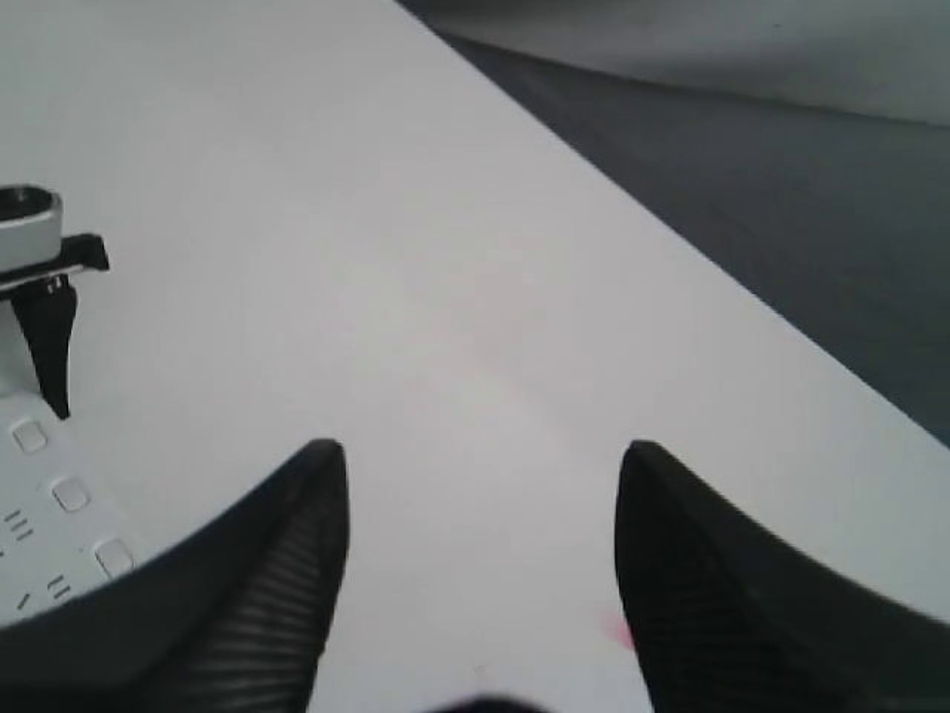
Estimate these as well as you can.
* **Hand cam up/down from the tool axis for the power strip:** down
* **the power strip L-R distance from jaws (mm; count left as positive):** 199
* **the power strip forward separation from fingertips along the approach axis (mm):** 206
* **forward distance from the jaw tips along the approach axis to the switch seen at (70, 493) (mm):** 225
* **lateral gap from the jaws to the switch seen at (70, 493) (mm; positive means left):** 205
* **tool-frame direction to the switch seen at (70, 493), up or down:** down
